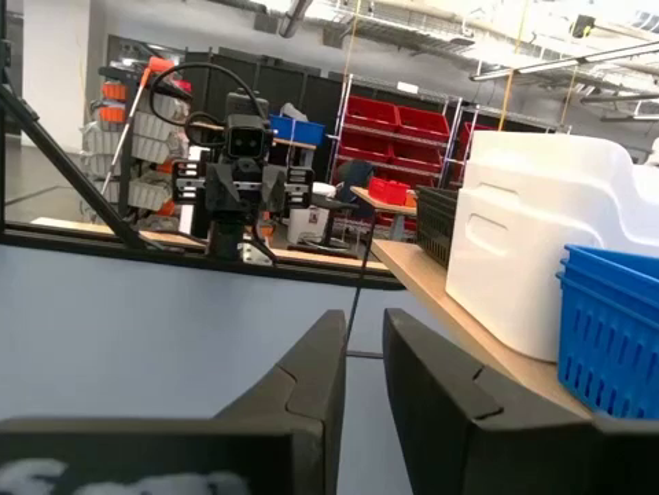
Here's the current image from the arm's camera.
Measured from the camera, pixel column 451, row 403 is 0.064 meters away.
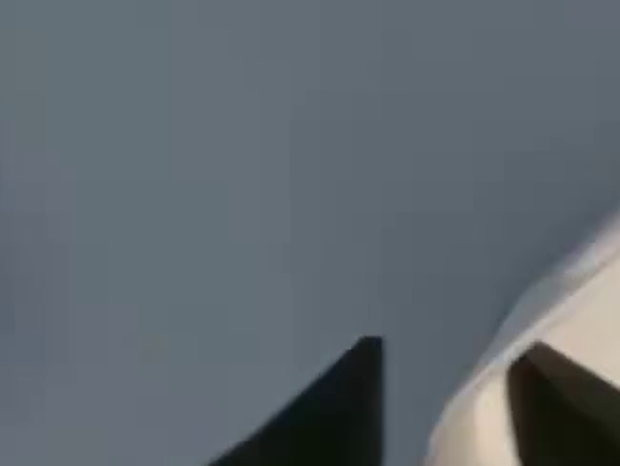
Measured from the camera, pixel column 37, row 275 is 0.211 meters away.
